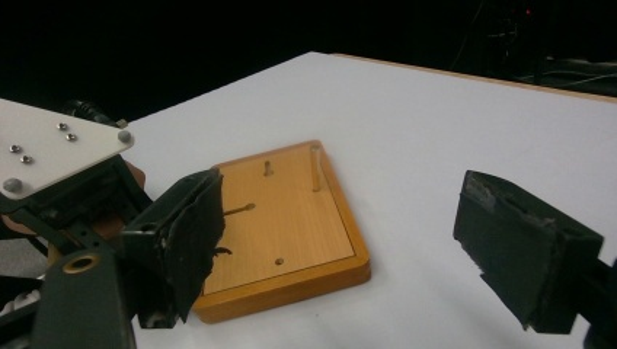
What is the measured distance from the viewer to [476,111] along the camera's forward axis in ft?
1.205

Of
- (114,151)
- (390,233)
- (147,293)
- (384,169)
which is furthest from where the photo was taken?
(384,169)

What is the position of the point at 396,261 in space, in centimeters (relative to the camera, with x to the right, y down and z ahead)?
(6.2, 6.1, 22.3)

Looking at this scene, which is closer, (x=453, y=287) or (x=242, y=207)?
(x=453, y=287)

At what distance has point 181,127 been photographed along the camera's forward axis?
49.7cm

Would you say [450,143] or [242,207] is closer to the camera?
[242,207]

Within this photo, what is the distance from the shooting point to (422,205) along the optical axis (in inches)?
10.29

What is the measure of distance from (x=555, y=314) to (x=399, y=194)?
213mm

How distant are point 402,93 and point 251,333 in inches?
14.38

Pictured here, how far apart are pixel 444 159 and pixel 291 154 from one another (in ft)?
0.492

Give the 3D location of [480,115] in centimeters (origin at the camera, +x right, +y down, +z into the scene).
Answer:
(19.7, -6.7, 35.8)

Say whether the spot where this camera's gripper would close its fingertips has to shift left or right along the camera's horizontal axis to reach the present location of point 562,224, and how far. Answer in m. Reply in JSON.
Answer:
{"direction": "right", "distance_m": 0.043}

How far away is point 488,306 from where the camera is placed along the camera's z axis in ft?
0.606

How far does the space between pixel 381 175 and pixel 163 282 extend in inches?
10.30

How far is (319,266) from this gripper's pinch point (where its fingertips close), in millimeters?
107

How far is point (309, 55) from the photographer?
2.244ft

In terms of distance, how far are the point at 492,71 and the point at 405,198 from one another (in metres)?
1.816

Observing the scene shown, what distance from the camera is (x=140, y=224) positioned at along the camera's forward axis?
65mm

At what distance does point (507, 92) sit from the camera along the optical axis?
38.9 centimetres

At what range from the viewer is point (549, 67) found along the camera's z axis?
1.850 metres

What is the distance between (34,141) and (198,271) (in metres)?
0.139

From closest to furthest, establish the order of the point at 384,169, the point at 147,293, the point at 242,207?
1. the point at 147,293
2. the point at 242,207
3. the point at 384,169

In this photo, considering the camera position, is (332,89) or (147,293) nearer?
(147,293)

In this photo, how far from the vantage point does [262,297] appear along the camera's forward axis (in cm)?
20.0

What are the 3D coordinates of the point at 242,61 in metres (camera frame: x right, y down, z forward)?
(-0.202, -0.346, 0.970)

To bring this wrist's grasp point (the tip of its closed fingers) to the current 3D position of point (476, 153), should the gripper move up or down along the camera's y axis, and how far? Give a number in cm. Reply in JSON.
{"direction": "up", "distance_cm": 2.7}

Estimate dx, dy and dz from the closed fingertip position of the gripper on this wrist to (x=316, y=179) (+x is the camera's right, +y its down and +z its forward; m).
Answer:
(-0.001, -0.002, 0.170)
